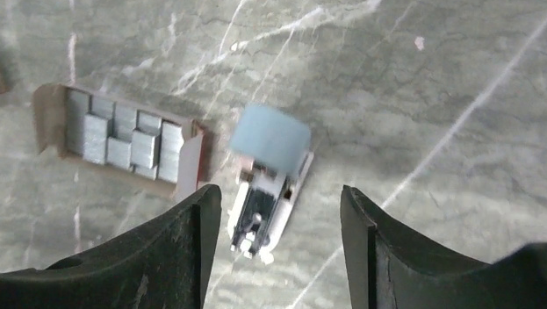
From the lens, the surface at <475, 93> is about 15.1 centimetres away.
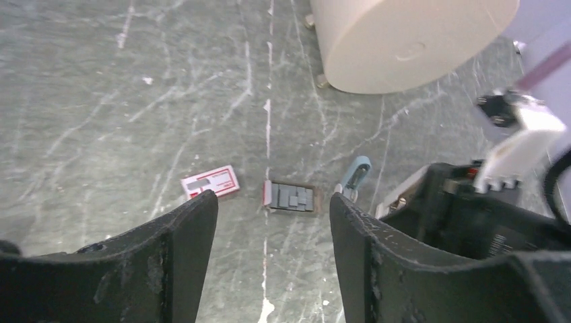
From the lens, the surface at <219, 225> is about 38.4 centimetres away.
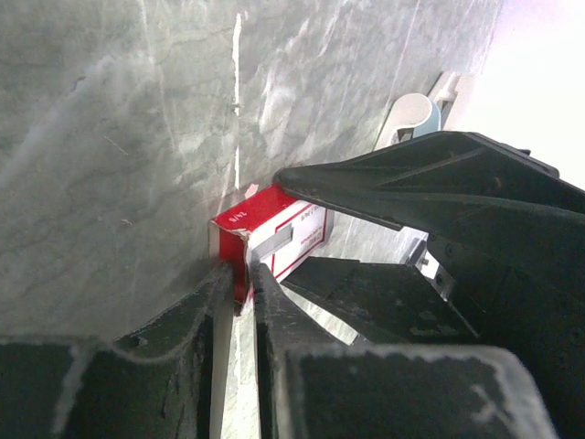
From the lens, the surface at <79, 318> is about 10.1 centimetres away.
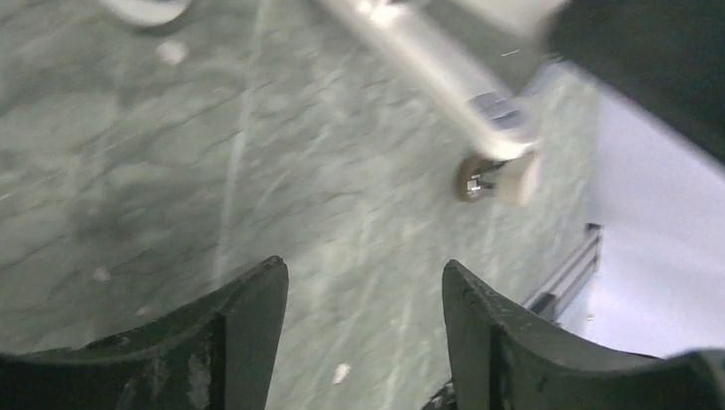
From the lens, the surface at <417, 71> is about 12.2 centimetres away.
